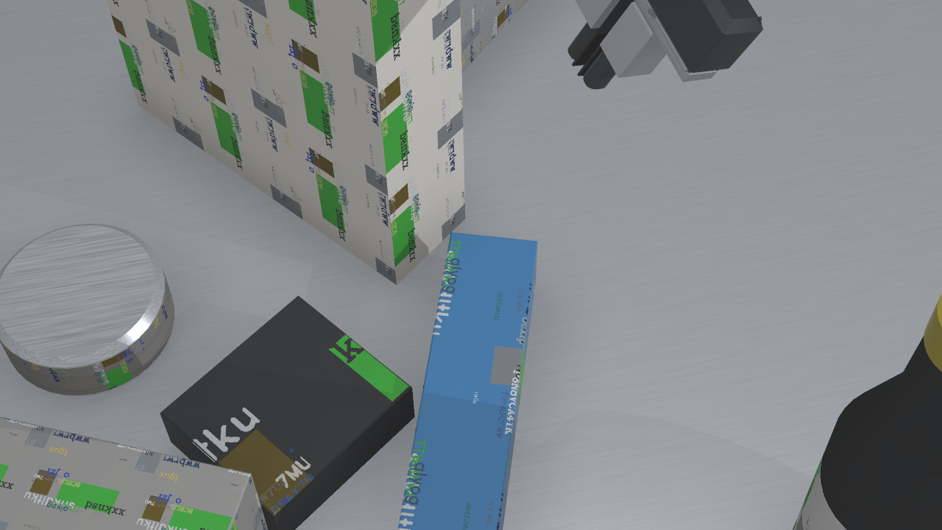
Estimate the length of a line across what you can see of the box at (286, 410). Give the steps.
Physical size ≈ 8.2 cm
Edge pixels: (232, 352), (350, 477)
Apparent size = √((350 - 232)² + (477 - 352)²) = 172 px
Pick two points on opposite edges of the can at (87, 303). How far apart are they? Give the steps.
Physical size ≈ 8.7 cm
Edge pixels: (87, 224), (87, 394)
Apparent size = 394 - 224 = 170 px
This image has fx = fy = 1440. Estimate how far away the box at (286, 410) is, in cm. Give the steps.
Depth = focal length · physical size / apparent size = 1440 · 8.2 / 172 = 68.7 cm
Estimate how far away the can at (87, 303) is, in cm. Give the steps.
Depth = focal length · physical size / apparent size = 1440 · 8.7 / 170 = 73.7 cm
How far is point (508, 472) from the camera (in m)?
0.663
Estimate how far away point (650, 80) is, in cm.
82.1
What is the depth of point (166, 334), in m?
0.714
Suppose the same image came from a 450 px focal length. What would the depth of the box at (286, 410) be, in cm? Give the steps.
Depth = focal length · physical size / apparent size = 450 · 8.2 / 172 = 21.5 cm
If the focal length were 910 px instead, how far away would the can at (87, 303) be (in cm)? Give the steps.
Depth = focal length · physical size / apparent size = 910 · 8.7 / 170 = 46.6 cm
